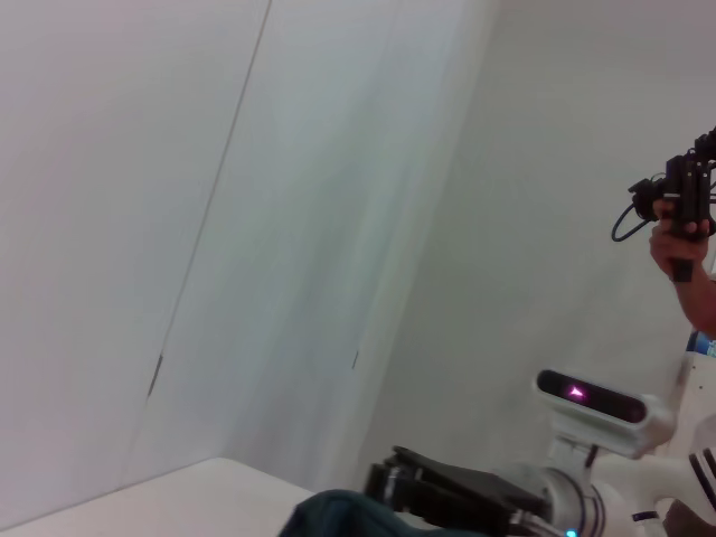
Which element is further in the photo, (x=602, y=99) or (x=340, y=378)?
(x=602, y=99)

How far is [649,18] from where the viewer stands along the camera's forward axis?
1.73 m

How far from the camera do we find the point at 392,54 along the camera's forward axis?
1086 mm

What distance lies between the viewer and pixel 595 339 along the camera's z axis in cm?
172.1

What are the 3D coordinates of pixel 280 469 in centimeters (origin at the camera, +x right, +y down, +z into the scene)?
(-12.4, 34.7, 120.0)

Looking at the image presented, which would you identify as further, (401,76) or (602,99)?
(602,99)

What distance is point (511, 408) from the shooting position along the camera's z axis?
1.74 metres

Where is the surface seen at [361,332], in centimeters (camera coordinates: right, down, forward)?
(2.3, 13.0, 144.2)

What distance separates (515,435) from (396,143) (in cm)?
86.8

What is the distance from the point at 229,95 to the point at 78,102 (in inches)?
8.13

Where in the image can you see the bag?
(337, 518)

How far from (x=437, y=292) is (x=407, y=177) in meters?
0.48

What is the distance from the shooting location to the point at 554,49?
5.799 ft

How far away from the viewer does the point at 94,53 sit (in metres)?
0.50

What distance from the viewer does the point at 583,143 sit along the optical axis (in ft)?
5.74

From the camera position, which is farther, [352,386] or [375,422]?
[375,422]

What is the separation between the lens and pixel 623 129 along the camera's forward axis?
1.73 meters

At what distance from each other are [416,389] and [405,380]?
37 millimetres
